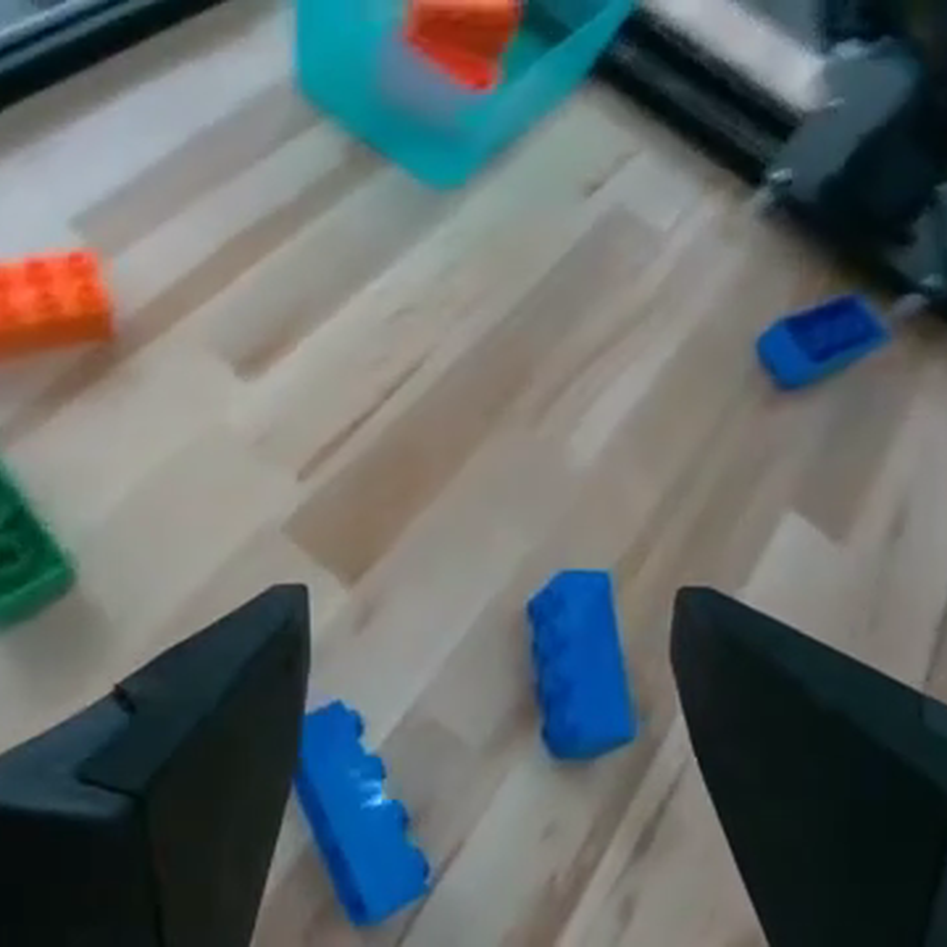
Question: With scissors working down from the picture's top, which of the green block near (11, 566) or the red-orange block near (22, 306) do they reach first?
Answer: the red-orange block

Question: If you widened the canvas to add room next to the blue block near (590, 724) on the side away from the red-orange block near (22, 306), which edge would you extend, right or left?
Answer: right

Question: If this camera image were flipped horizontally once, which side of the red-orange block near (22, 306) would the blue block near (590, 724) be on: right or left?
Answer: left

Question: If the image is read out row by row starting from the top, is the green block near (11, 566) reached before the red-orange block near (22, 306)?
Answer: no

